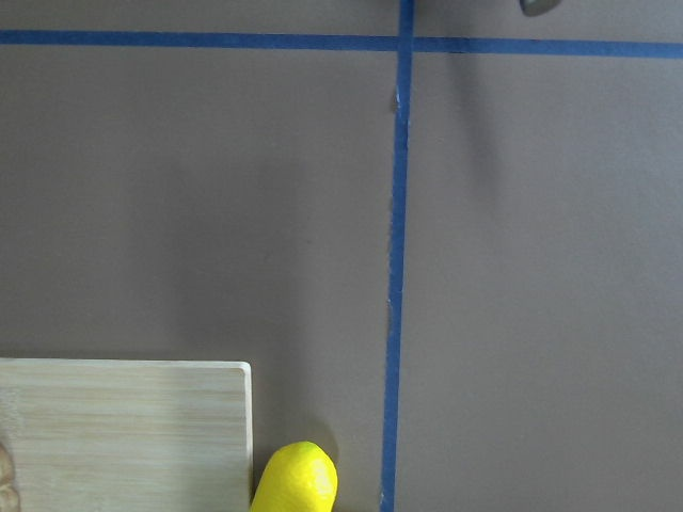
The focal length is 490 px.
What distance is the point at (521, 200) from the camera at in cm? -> 34.2cm.
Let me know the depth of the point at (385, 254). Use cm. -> 34.8cm.
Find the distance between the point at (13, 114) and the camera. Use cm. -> 35.5cm.
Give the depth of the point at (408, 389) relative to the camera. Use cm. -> 35.3cm.
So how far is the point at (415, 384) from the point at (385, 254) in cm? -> 9.6cm.
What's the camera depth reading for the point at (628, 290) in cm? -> 34.3cm.
